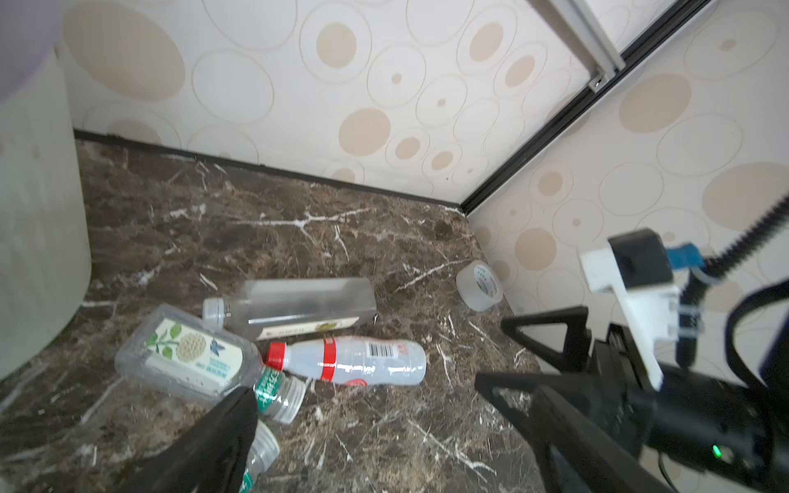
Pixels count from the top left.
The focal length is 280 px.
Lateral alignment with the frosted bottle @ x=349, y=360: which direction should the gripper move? left
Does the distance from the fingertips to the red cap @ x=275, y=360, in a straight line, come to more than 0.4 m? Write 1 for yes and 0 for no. 0
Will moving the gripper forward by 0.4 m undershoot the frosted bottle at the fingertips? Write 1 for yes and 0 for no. 0
